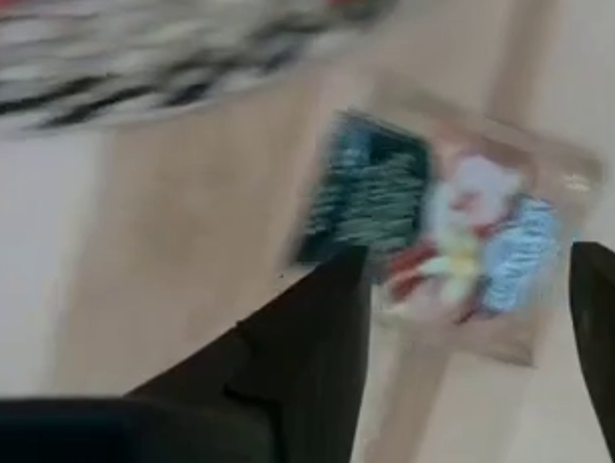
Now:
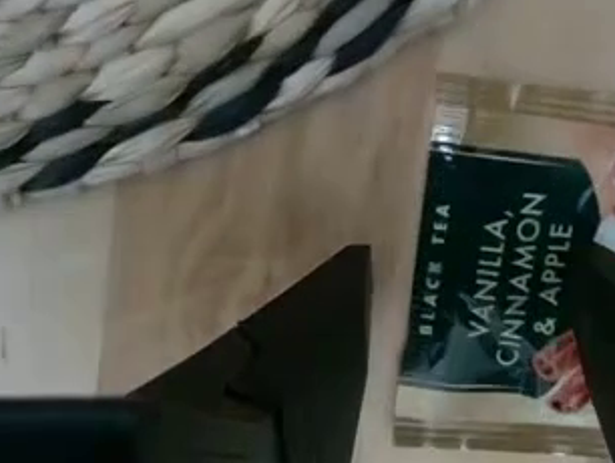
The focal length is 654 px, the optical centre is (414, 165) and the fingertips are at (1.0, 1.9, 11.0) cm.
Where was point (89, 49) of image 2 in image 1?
[107, 43]
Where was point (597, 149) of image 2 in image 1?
[444, 139]
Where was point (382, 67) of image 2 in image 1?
[290, 77]
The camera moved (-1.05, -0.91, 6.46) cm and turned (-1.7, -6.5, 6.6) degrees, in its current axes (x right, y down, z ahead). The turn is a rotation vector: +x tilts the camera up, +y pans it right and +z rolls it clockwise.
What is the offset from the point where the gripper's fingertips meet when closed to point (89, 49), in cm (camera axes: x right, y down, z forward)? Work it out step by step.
In image 1: (107, 43)
Lens distortion: small
Corrected for the turn = (107, 43) rotated by (1.7, 6.5, -6.6) degrees = (180, 59)
Parallax in x = 180 − 89 = 91 px
Pixels from centre = 180 − 414 = -234 px
Depth = (focal length × move right − pixels from centre × move ahead) / parallax = (654 × (-1.05) − (-234) × 6.46) / 91 = (-686.7 − (-1511.64)) / 91 = 824.94 / 91 = 9.1 cm
Right of the camera = (x − centre x) × depth / focal length = (89 − 414) × 9.1 / 654 = -4.5 cm
Down from the camera = (y − centre y) × depth / focal length = (49 − 165) × 9.1 / 654 = -1.6 cm
From the fingertips = (right, down, depth) − fingertips = (-4.5, -1.6, 9.1) − (1.0, 1.9, 11.0) = (-5.5, -3.5, -1.9) cm
Would closing now pinch that exact spot? no
